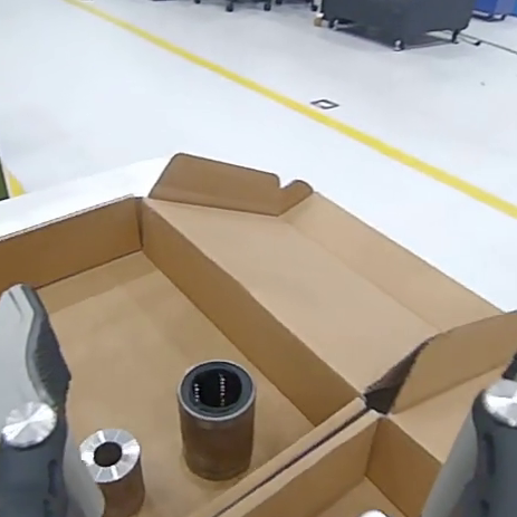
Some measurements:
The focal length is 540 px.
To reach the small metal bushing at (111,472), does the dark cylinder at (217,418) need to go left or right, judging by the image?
left
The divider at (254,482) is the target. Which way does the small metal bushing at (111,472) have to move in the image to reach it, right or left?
right
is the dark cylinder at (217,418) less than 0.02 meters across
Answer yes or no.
no
